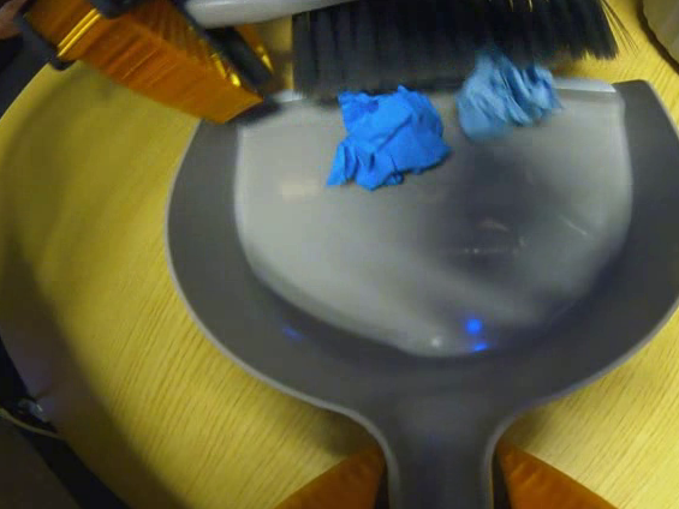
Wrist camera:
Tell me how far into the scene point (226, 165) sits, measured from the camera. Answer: Maybe 17.8 cm.
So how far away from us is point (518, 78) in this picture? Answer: Its depth is about 13.1 cm.
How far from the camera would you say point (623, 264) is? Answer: Estimated at 12.2 cm.
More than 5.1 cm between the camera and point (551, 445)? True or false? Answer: True
